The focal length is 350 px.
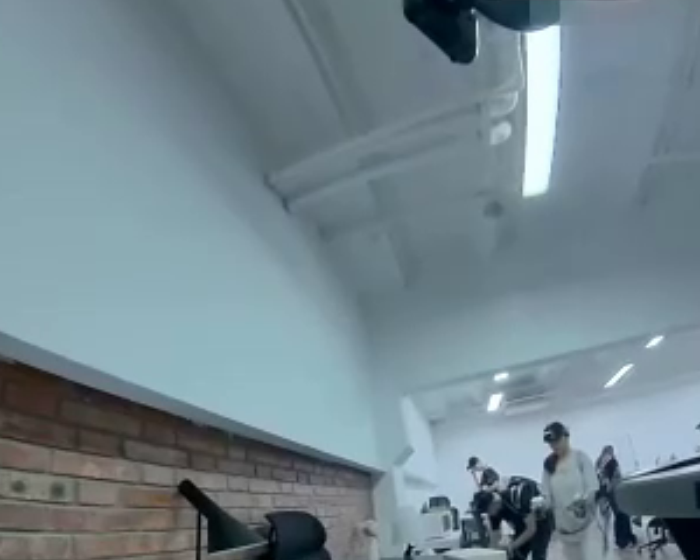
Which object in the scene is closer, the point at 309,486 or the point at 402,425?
the point at 309,486

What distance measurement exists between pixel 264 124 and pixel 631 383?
5.761 meters

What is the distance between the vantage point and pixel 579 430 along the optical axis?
171.49 inches

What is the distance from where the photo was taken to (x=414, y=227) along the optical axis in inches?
121.08

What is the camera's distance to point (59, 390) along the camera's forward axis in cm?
59.2

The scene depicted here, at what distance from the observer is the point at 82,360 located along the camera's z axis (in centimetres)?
55.5

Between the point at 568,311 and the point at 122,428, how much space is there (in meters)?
3.397

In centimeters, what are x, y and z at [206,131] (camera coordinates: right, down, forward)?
(-58.3, -65.1, 146.1)

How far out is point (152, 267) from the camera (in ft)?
2.825

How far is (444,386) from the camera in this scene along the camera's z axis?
3007 mm

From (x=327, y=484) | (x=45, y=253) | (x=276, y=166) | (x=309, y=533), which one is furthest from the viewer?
(x=276, y=166)

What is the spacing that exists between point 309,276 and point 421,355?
1.487 m

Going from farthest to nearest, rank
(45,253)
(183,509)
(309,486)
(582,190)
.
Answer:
(582,190)
(309,486)
(183,509)
(45,253)

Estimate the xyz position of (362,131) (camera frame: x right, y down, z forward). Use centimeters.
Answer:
(8.5, -92.4, 225.6)

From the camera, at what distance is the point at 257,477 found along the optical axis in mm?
1159

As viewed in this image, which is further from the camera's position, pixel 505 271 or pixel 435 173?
pixel 505 271

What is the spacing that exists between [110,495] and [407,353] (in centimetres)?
283.7

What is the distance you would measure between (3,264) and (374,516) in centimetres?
284.5

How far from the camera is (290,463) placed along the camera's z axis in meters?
1.450

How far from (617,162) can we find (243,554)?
3.705m

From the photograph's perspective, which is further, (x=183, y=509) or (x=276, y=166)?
(x=276, y=166)

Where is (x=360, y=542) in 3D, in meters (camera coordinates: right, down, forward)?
(0.097, 1.657, 1.842)

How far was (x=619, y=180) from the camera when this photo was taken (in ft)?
9.359
